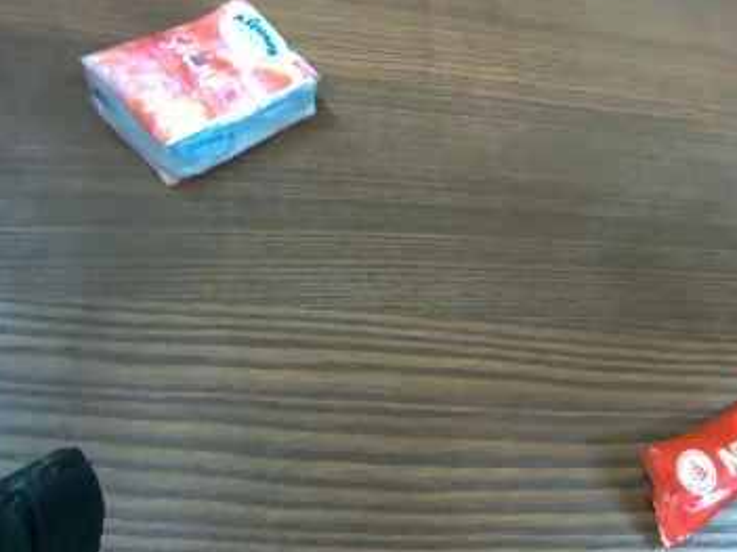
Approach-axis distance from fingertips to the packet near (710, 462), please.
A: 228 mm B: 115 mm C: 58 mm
B

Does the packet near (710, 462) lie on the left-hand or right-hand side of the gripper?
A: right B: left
A

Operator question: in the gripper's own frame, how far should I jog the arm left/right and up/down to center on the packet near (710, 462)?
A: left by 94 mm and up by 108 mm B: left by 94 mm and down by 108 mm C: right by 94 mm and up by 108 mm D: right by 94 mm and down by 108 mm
D

